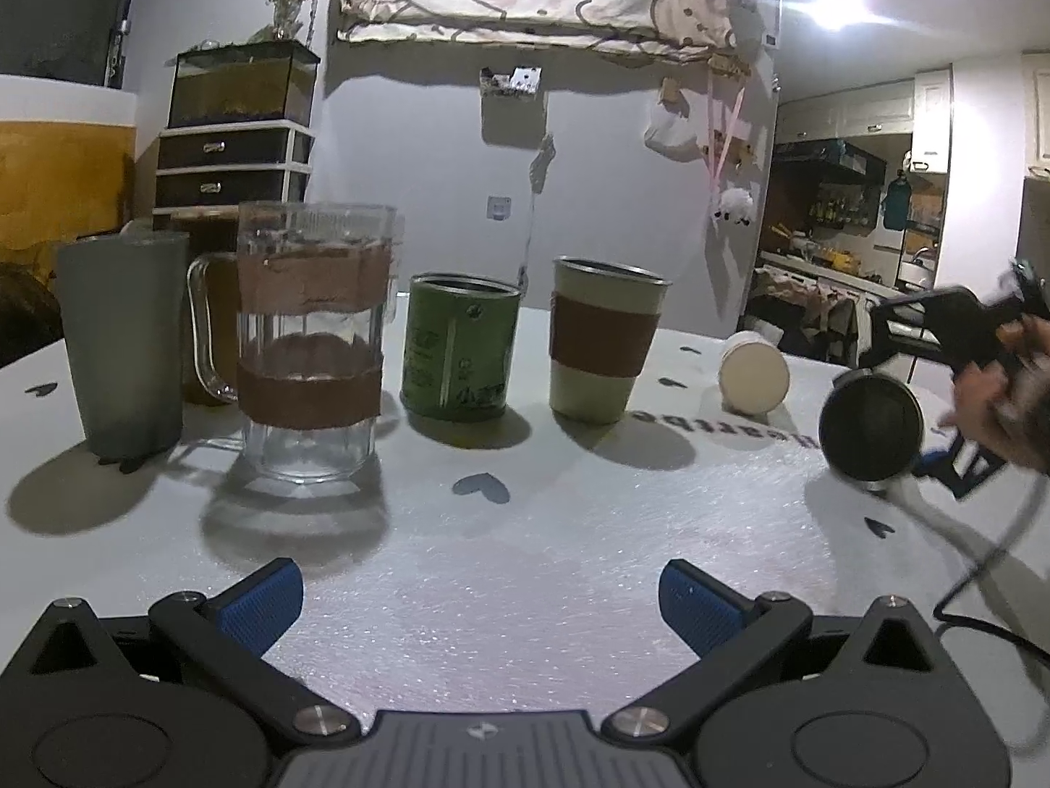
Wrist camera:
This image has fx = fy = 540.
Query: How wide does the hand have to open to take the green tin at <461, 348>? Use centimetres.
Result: About 7.1 centimetres
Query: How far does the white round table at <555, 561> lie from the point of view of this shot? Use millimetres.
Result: About 223 millimetres
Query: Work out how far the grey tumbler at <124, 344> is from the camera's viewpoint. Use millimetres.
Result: About 223 millimetres
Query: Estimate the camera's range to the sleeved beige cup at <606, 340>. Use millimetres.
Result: About 340 millimetres
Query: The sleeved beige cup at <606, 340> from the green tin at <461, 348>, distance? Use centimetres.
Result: About 9.4 centimetres
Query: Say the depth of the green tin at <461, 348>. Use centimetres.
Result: About 32.8 centimetres
